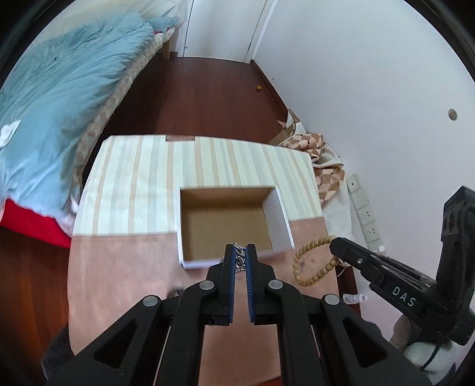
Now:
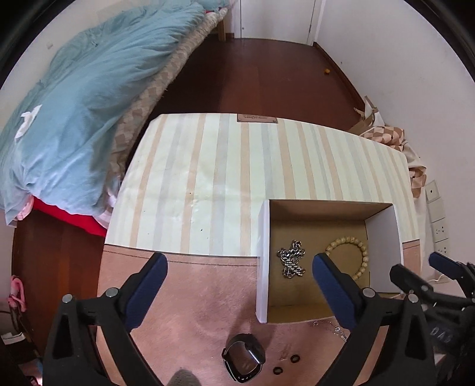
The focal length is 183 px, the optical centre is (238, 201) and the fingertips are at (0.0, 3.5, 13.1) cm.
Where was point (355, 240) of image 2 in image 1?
[254, 218]
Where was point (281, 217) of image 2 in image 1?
[193, 203]
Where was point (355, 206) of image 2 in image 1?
[244, 191]
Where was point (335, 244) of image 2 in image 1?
[236, 220]
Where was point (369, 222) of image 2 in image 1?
[263, 204]
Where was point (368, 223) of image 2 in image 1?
[263, 205]
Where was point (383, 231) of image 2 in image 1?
[272, 209]
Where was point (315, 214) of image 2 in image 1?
[216, 199]
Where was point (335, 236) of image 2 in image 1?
[238, 216]
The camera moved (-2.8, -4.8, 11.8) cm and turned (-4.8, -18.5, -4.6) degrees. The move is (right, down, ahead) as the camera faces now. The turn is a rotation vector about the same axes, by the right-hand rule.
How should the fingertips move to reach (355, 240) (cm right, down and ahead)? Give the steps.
In image 1: (254, 218)
Lens distortion: too large to triangulate
Depth ~ 22.2 cm
Right of the camera ~ 16.9 cm
Down from the camera ~ 5.6 cm
Offset = (right, down, depth) - fingertips = (16.9, 5.6, 22.2) - (0.0, 3.5, 13.1) = (16.9, 2.1, 9.1) cm
Between the fingers? no
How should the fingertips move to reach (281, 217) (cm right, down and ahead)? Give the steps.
In image 1: (193, 203)
Lens distortion: small
Without the rotation = (193, 203) rotated by (4.8, 18.5, 4.6) degrees = (254, 186)
Disparity in y = 186 - 217 = -31 px
Pixels from centre = 186 - 201 = -15 px
Depth = (focal length * move down - pixels from centre * move ahead) / disparity = (183 * (-4.8) - (-15) * 11.8) / (-31) = (-878.4 - (-177)) / (-31) = -701.4 / (-31) = 22.6 cm
Right of the camera = (x - centre x) * depth / focal length = (281 - 238) * 22.6 / 183 = 5.3 cm
Down from the camera = (y - centre y) * depth / focal length = (217 - 201) * 22.6 / 183 = 2.0 cm
Offset = (right, down, depth) - fingertips = (5.3, 2.0, 22.6) - (0.0, 3.5, 13.1) = (5.3, -1.5, 9.5) cm
Between the fingers? no
